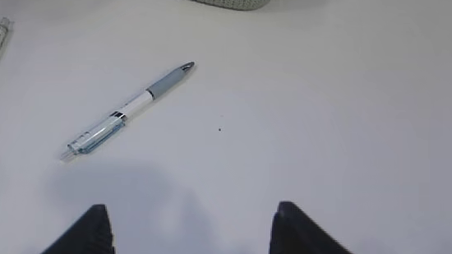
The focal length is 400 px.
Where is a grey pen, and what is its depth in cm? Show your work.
Pixel: (94, 136)
Edge pixels: (63, 159), (193, 62)
Span in the image = √((193 - 63)² + (159 - 62)²) = 162 px
Real span ≈ 14.5 cm
Distance = focal length × real span / span in the image = 400 × 14.5 / 162 = 35.8 cm
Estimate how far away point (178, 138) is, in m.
0.348
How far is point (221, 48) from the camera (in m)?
0.398
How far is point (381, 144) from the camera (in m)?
0.356
